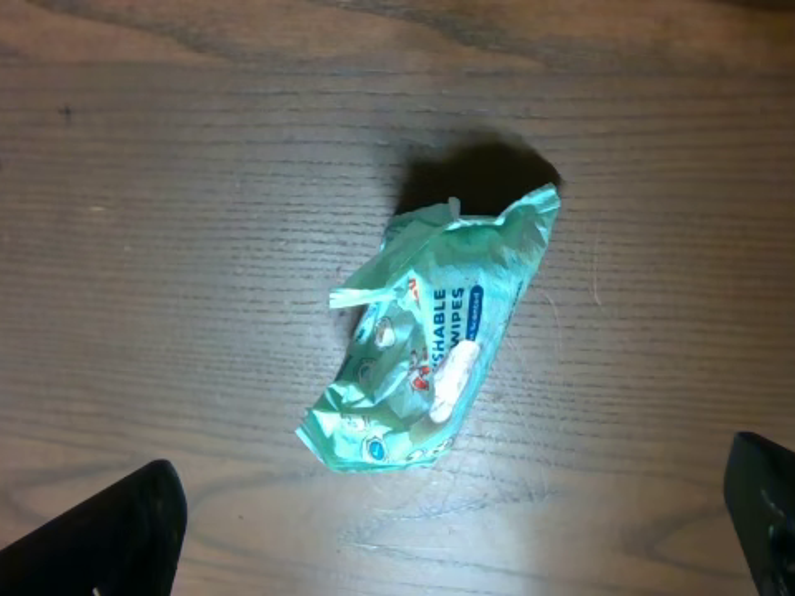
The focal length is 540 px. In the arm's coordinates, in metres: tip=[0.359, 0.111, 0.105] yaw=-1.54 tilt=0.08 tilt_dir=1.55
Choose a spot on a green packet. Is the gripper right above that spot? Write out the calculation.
Green packet: at (444, 280)
Going straight down, the gripper lands at: (457, 316)
Offset right in the picture ≈ -0.005 m
Offset up in the picture ≈ 0.011 m
Picture right, in the arm's axes = (cos(yaw), sin(yaw)) = (cos(-1.54), sin(-1.54)) = (0.031, -1.000)
Picture up, in the arm's axes = (-sin(yaw), cos(yaw)) = (1.000, 0.031)
Move = offset right × picture right + offset up × picture up = -0.005 × (0.031, -1.000) + 0.011 × (1.000, 0.031) = (0.011, 0.005) m
Target = tip + move = (0.359, 0.111) + (0.011, 0.005) = (0.370, 0.116) m
Length of the move = √(0.011² + 0.005²) = 0.012 m
Lined up (within 0.02 m)? 0.012 < 0.02, so yes
